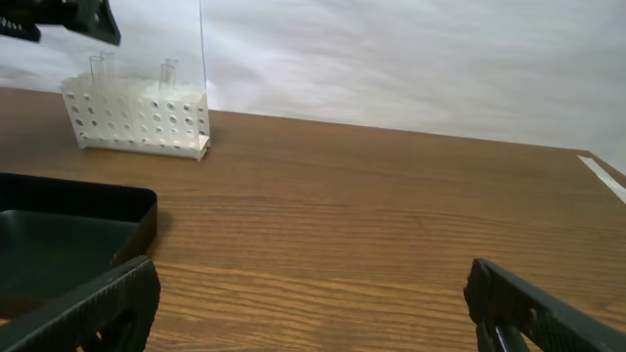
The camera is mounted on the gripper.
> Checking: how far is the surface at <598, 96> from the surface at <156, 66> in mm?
about 826 mm
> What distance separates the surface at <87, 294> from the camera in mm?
about 75 mm
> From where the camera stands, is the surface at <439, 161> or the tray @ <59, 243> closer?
the tray @ <59, 243>
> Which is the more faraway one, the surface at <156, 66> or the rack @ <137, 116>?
the surface at <156, 66>
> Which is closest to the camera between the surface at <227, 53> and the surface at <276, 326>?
the surface at <276, 326>
